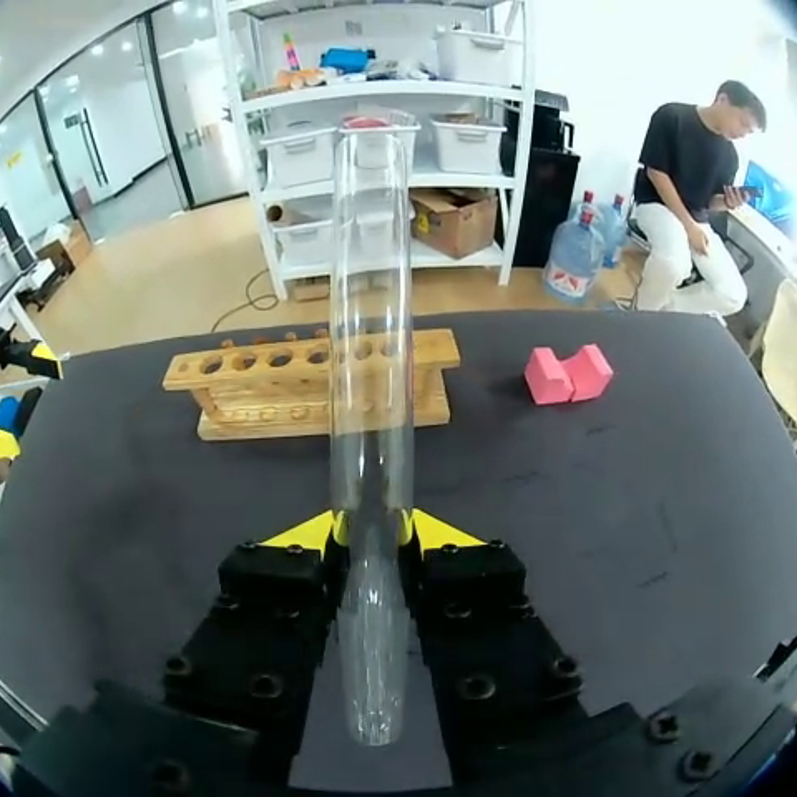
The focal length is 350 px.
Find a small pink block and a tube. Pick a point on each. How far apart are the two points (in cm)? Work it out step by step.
Small pink block: at (547, 377), depth ≈ 29.9 cm
Tube: at (369, 273), depth ≈ 10.3 cm
Gap across the image ≈ 15.7 cm
Depth gap = 29.9 - 10.3 = 19.6 cm
Straight-line distance = √(gap across the image² + depth gap²) = √(15.7² + 19.6²) = 25.1 cm
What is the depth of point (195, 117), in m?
2.08
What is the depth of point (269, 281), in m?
1.82
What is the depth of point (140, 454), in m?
0.30
